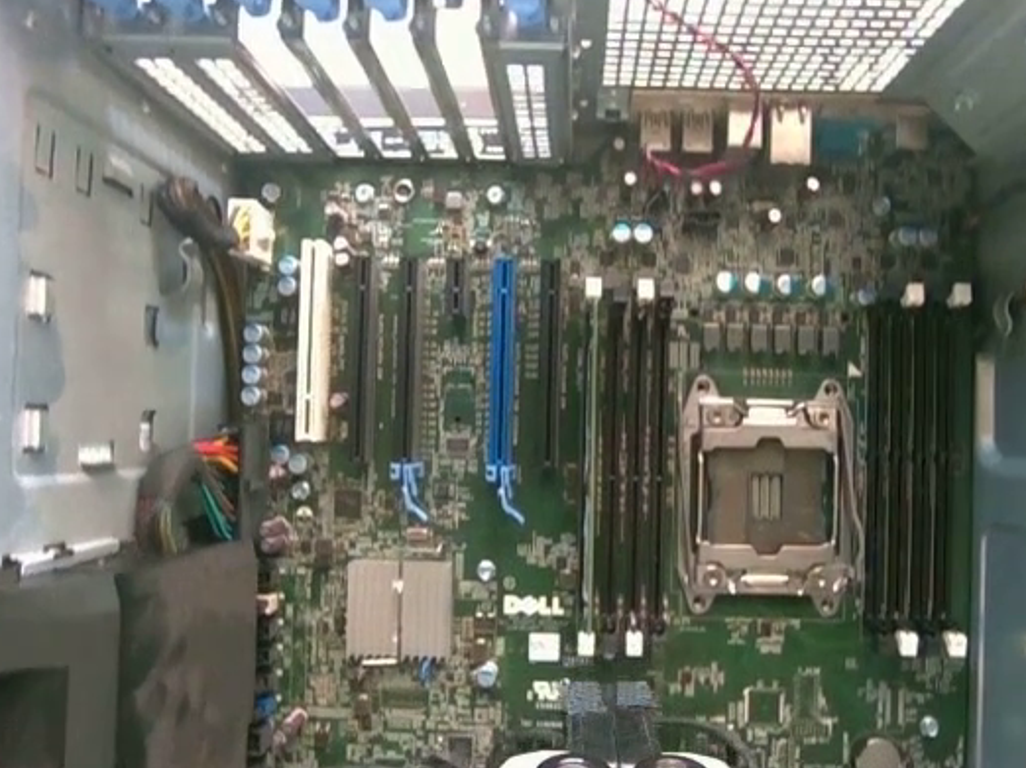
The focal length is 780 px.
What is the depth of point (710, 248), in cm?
34.4
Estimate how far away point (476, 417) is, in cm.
34.3
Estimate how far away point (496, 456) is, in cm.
33.3
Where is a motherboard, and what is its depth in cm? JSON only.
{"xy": [622, 425], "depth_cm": 34.0}
